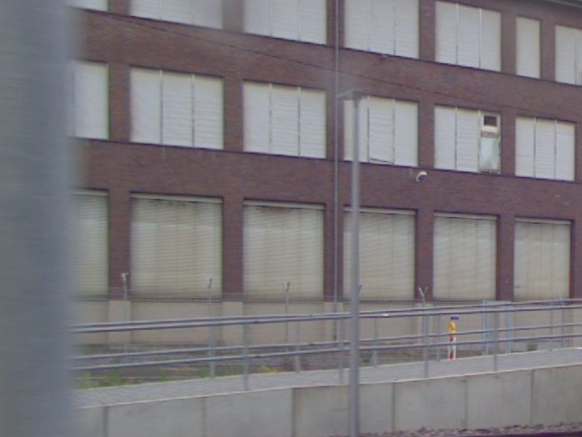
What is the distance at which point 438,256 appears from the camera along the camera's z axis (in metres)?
38.8

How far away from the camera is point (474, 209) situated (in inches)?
1551

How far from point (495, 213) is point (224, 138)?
12.2 m

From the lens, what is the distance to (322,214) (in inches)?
1464

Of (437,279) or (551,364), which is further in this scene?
(437,279)

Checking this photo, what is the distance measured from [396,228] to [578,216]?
932cm

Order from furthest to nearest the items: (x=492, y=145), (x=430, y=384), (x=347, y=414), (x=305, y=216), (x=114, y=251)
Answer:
1. (x=492, y=145)
2. (x=305, y=216)
3. (x=114, y=251)
4. (x=430, y=384)
5. (x=347, y=414)

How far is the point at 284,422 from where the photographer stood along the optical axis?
485 inches

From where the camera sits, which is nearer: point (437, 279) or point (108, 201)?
point (108, 201)

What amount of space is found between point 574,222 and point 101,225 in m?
20.6

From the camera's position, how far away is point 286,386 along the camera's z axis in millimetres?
12432

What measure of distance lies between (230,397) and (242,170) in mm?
24284

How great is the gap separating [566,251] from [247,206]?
15265 millimetres

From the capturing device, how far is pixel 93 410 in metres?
11.7

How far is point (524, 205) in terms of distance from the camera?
131 feet

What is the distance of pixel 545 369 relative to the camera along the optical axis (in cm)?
1367

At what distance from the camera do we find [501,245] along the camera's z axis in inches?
1549

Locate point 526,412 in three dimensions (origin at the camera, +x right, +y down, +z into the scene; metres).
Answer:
(3.67, 2.90, 13.52)

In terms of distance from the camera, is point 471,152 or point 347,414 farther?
point 471,152

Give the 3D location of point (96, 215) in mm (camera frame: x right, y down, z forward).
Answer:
(-6812, 15, 34909)

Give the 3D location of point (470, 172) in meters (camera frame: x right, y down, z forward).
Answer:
(7.84, -2.04, 38.96)

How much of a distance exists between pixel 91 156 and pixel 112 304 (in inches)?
201

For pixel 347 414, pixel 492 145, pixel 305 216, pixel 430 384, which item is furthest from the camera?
pixel 492 145
